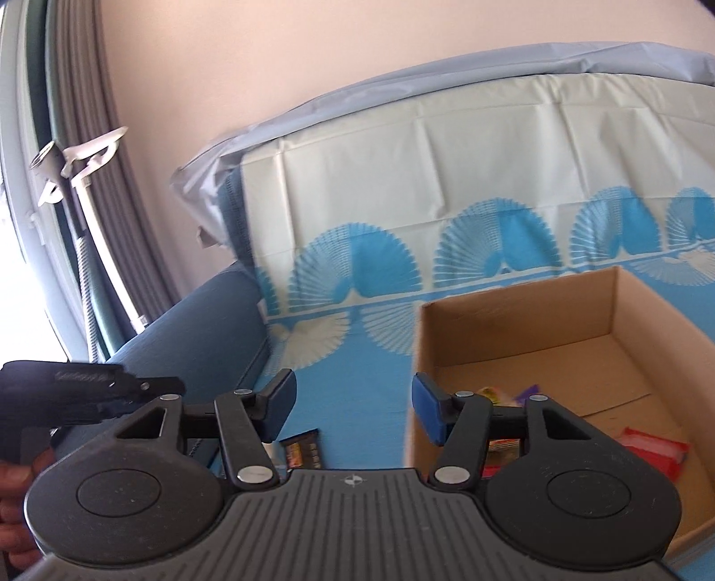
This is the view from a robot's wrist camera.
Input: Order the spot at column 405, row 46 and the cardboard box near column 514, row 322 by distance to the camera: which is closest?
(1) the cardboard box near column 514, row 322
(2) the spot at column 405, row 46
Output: (1)
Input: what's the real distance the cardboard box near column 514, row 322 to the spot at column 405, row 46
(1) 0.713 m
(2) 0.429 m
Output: (1)
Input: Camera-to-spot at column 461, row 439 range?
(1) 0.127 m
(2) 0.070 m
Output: (2)
